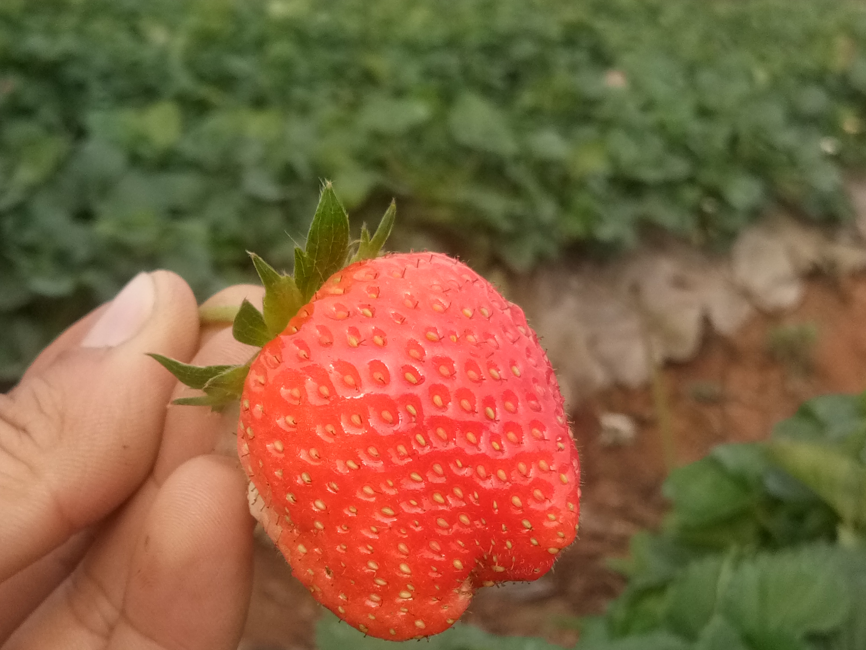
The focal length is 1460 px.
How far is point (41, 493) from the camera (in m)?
0.24
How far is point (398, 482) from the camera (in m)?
0.22
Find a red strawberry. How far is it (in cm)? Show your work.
Position in the image: (402, 435)
Edge pixels: (324, 196), (467, 603)
Size in pixels = √((467 - 324)² + (603 - 196)²) = 431 px
Physical size ≈ 6.6 cm
Distance from the camera = focal length · physical size / size in pixels = 1460 · 6.6 / 431 = 22.4 cm
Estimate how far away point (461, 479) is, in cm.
22.2
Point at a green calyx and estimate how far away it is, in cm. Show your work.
Position in the image: (281, 296)
Edge pixels: (177, 401), (391, 199)
Size in pixels = √((391 - 177)² + (401 - 199)²) = 294 px
Physical size ≈ 4.7 cm
Distance from the camera = focal length · physical size / size in pixels = 1460 · 4.7 / 294 = 23.3 cm
